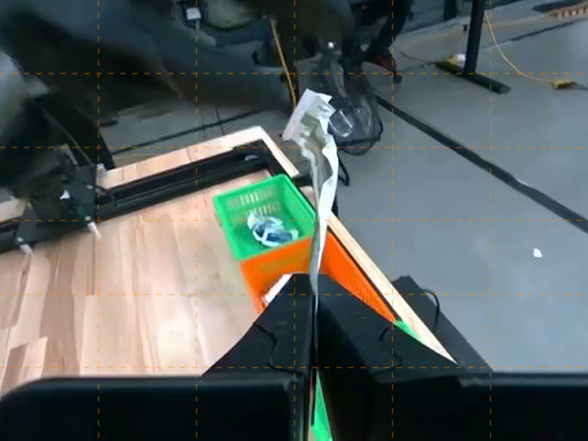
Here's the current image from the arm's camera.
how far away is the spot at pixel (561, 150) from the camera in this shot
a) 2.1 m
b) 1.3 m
a

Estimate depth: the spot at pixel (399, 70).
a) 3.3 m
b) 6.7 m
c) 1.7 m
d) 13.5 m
a

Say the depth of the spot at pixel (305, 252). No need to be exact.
0.5 m

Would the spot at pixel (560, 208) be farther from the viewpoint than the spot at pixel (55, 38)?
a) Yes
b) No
a

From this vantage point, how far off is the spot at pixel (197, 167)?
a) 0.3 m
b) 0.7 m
b

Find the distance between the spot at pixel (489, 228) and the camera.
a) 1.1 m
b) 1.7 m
b

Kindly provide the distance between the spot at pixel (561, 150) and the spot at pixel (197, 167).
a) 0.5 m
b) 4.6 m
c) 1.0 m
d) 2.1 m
d

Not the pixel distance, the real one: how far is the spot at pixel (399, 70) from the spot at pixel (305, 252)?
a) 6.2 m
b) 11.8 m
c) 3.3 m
c

